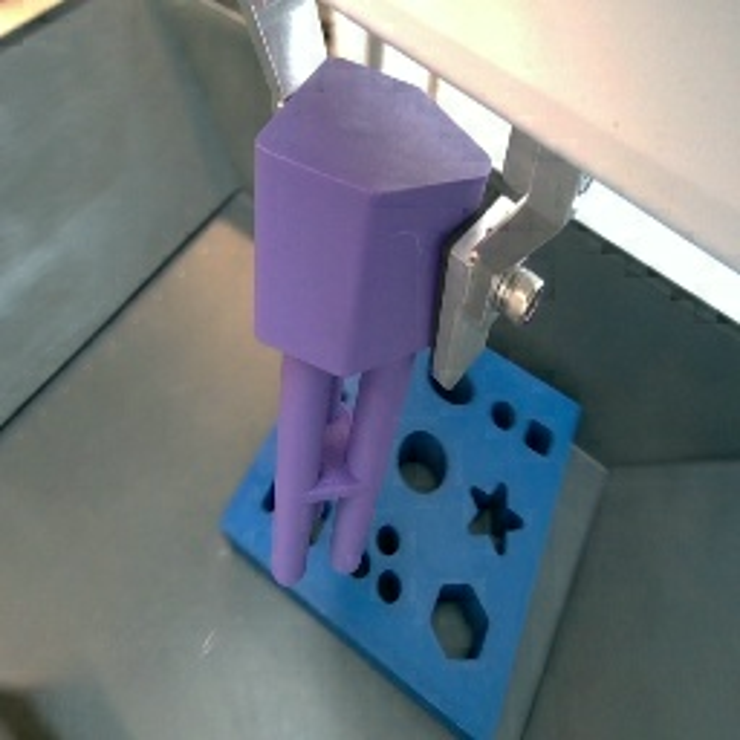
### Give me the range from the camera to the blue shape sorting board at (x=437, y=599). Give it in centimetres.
38 centimetres.

